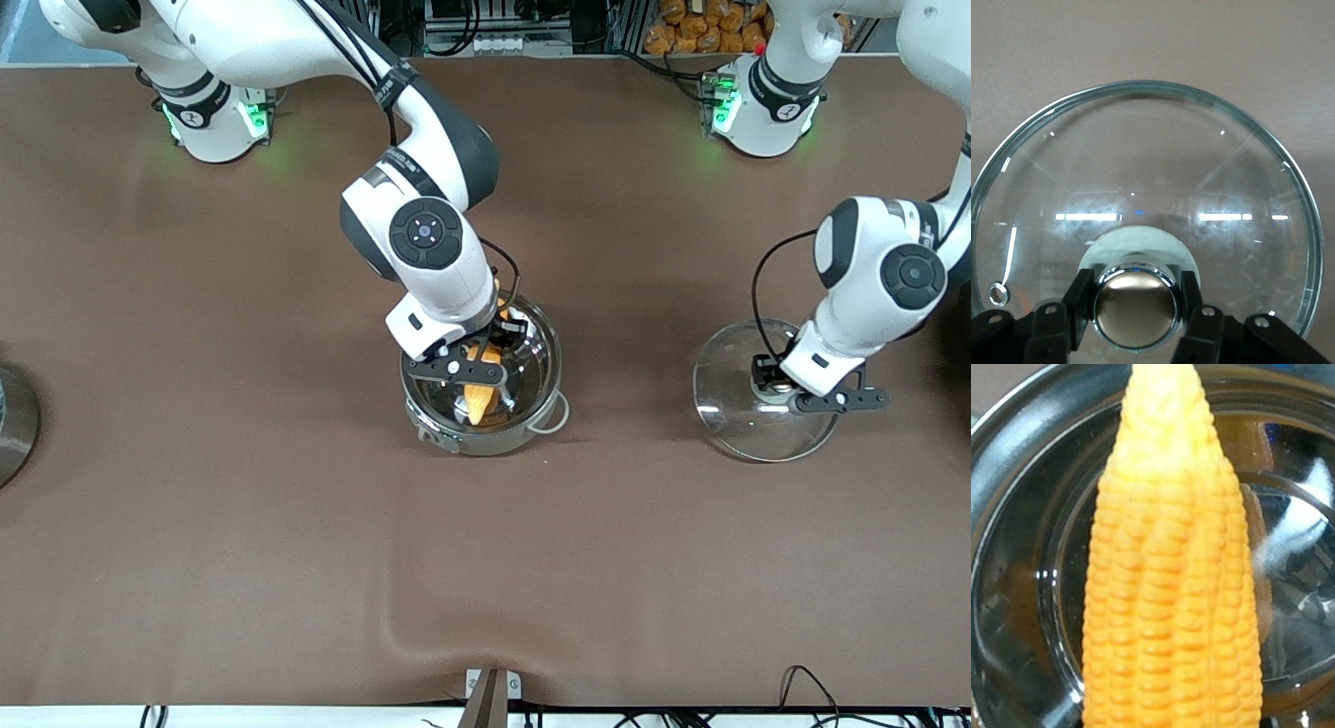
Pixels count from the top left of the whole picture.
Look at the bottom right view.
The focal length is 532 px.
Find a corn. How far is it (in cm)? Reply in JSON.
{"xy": [1171, 631], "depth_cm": 12.8}
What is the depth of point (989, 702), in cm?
20.0
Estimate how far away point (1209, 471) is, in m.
0.130
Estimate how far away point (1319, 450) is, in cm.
20.0
